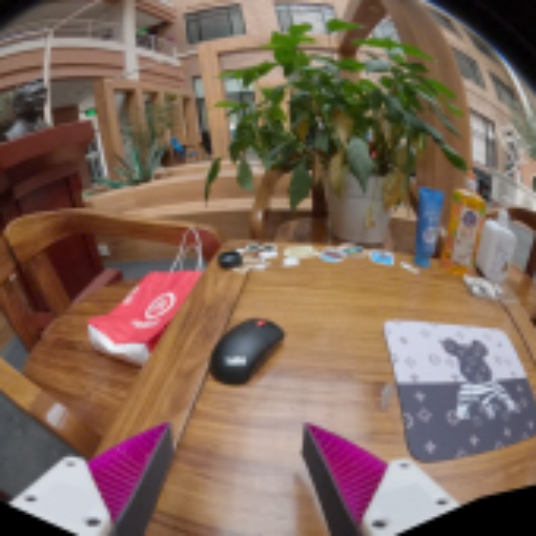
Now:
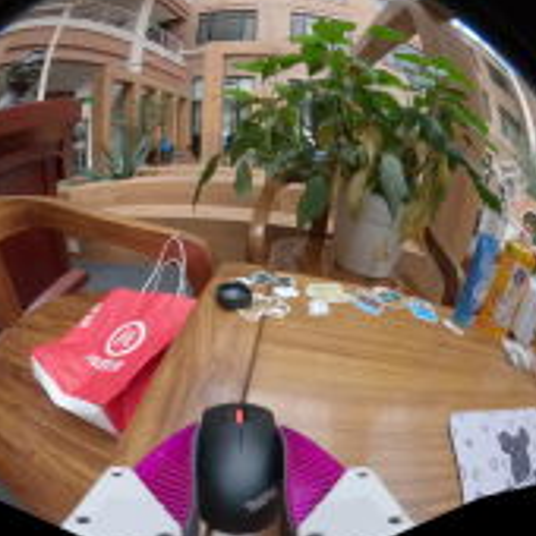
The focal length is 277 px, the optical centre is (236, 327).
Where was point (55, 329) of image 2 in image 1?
[101, 310]
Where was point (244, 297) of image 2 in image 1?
[236, 260]
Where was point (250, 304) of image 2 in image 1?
[241, 264]
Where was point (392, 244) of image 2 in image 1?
[377, 213]
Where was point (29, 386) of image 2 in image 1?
[84, 352]
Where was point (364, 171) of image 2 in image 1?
[339, 154]
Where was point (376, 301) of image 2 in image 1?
[339, 254]
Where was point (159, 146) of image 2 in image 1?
[171, 147]
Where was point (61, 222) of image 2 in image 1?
[97, 227]
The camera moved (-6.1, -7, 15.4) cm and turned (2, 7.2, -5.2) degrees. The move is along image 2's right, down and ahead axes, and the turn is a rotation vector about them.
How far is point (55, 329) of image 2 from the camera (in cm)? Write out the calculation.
Same point in image 1: (101, 310)
Lens distortion: too large to triangulate
Estimated depth ≈ 55.5 cm
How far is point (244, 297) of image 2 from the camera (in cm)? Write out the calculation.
Same point in image 1: (236, 260)
Lens distortion: small
Without the rotation = (236, 260) rotated by (-2, -7.2, 5.2) degrees = (207, 268)
Shift in x = 207 - 244 = -37 px
Pixels from centre = 207 - 236 = -29 px
Depth = (focal length · move right - pixels from centre · move ahead) / shift = (277 · (-6.1) - (-29) · 15.4) / (-37) = (-1689.7 - (-446.6)) / (-37) = -1243.1 / (-37) = 33.6 cm
